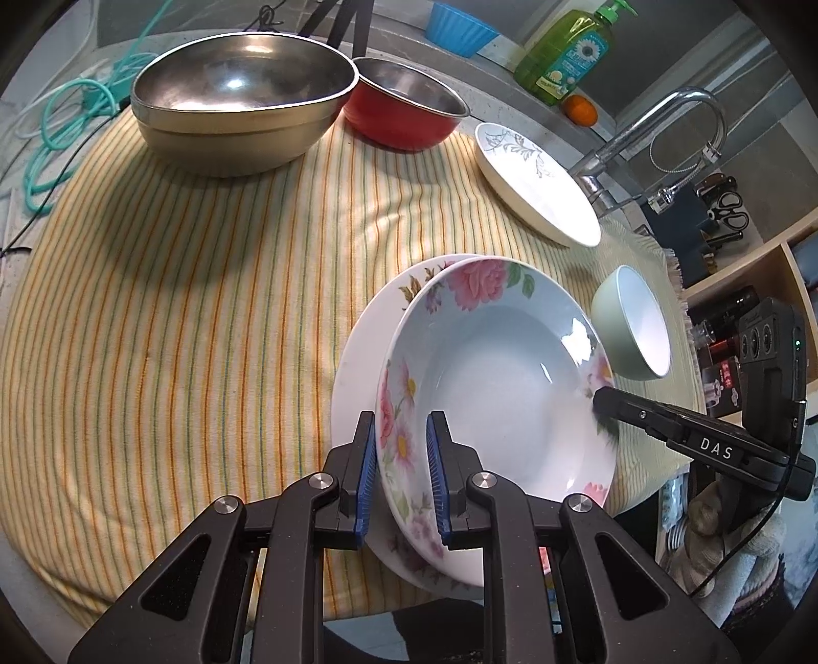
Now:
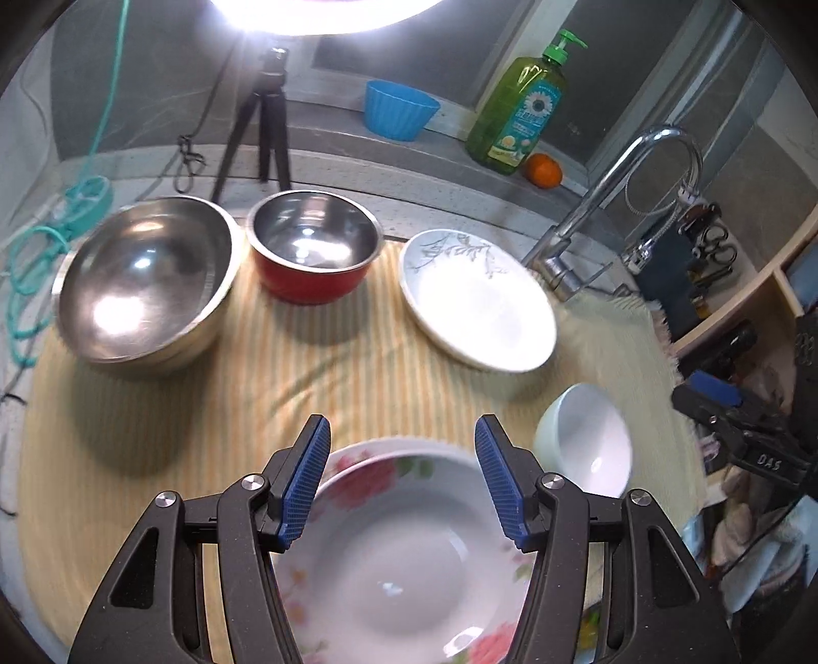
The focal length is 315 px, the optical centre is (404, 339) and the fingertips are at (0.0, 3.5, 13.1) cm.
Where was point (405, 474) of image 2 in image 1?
[512, 285]
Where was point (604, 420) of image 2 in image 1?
[651, 306]
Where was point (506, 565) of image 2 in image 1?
[589, 412]
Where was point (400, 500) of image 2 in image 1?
[503, 316]
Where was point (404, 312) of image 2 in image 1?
[476, 178]
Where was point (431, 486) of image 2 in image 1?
[529, 309]
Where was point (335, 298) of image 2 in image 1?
[417, 149]
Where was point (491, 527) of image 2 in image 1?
[576, 367]
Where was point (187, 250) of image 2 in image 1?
[285, 77]
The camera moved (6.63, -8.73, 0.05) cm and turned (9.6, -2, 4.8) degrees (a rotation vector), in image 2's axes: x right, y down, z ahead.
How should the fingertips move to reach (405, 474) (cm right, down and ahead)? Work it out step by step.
Same point in image 1: (512, 285)
Lens distortion: too large to triangulate
Estimated depth ≈ 17.7 cm
Right of the camera ≈ 0.1 cm
Down from the camera ≈ 8.1 cm
From the fingertips = (right, down, depth) − fingertips = (0.1, 8.1, 17.7) − (0.0, 3.5, 13.1) = (0.1, 4.6, 4.6) cm
Is that point where the fingertips would close? no
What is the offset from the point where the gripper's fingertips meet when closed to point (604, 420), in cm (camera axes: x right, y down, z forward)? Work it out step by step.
Same point in image 1: (651, 306)
Lens distortion: too large to triangulate
Estimated depth ≈ 24.7 cm
Right of the camera ≈ 18.9 cm
Down from the camera ≈ 7.6 cm
From the fingertips = (right, down, depth) − fingertips = (18.9, 7.6, 24.7) − (0.0, 3.5, 13.1) = (18.9, 4.1, 11.6) cm
Is that point where the fingertips would close? no
